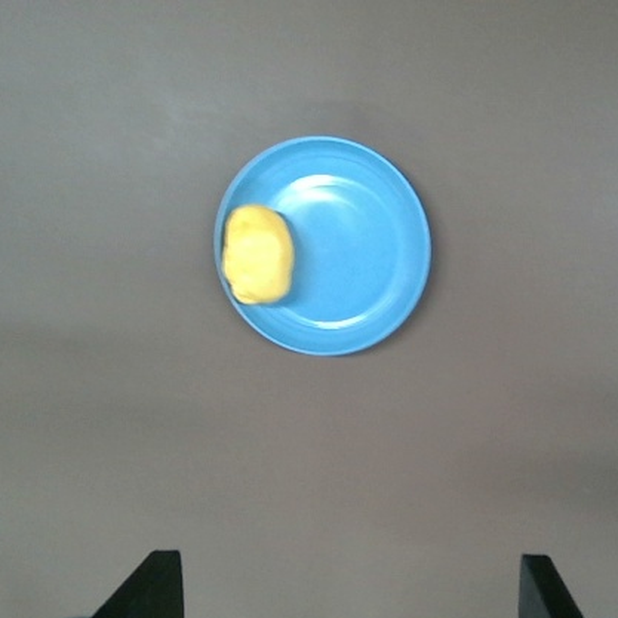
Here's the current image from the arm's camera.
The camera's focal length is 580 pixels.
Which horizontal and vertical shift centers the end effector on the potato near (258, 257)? Left by 10.7 centimeters; up by 10.8 centimeters
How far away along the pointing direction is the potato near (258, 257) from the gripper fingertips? Roughly 36.2 centimeters
